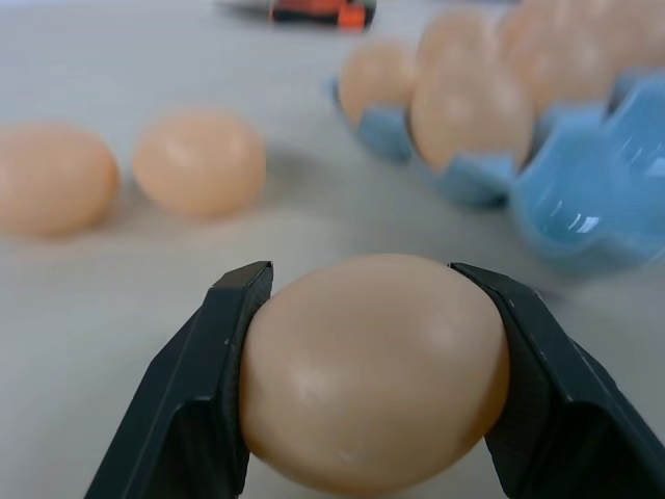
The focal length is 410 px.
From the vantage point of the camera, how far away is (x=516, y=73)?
150 mm

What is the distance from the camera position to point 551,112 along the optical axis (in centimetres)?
14.1

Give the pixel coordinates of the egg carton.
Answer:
[597,209]

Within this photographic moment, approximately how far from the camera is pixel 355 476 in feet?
0.197

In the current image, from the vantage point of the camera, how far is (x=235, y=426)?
6.2 cm

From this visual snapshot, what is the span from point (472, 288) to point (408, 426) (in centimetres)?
2.8

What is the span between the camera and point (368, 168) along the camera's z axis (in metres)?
0.189

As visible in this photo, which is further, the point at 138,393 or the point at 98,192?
the point at 98,192

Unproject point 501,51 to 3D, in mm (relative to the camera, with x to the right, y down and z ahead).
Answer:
(74, -87, 177)

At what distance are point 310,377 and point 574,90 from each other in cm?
14.3

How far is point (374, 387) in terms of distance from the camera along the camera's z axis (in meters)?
0.061

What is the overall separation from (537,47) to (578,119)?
0.114ft

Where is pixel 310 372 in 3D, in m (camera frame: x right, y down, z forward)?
(-0.003, 0.018, 0.062)

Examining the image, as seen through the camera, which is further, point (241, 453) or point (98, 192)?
point (98, 192)

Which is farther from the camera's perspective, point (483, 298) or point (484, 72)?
point (484, 72)

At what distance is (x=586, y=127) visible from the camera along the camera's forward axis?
0.446 feet

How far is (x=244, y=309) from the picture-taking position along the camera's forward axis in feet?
0.239
